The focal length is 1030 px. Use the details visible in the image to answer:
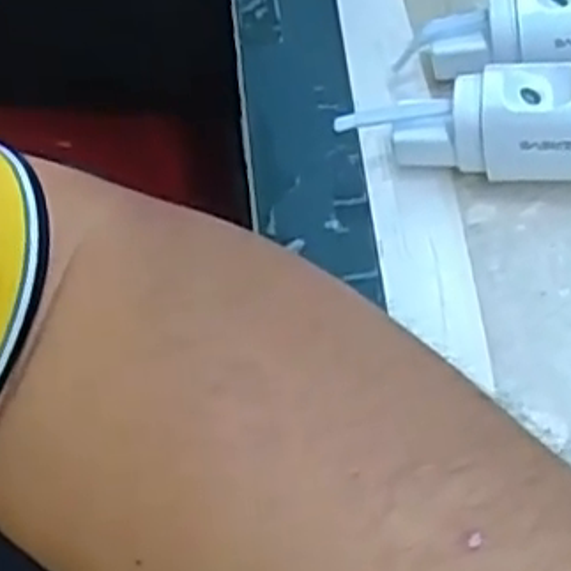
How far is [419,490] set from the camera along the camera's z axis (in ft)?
0.773

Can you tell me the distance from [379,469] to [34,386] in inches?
3.54

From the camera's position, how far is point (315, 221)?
0.375 metres

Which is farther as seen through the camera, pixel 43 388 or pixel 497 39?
pixel 497 39

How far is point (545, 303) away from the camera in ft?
1.125

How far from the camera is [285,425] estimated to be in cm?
24.6

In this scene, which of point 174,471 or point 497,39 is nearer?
point 174,471

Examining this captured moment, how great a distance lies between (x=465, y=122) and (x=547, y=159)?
0.102 ft

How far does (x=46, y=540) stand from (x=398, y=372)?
0.102 metres

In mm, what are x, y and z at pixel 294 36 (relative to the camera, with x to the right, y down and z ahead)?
(3, -107, 434)

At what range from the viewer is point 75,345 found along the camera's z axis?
0.862ft

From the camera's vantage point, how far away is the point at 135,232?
11.17 inches

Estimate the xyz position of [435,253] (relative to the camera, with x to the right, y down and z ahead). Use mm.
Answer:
(52, -11, 353)

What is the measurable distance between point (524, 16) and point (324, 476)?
0.205 metres

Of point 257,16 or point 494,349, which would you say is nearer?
point 494,349

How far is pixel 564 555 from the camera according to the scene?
0.223 metres

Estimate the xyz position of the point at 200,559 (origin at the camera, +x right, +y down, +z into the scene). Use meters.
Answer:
(-0.019, 0.061, 0.243)

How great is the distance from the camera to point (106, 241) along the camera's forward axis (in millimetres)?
281

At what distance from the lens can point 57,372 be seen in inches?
10.40

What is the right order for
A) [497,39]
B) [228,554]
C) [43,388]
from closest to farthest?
[228,554] → [43,388] → [497,39]

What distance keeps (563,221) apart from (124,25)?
0.513 metres

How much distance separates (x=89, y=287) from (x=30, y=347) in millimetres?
21

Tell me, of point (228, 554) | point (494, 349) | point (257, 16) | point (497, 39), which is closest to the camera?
point (228, 554)
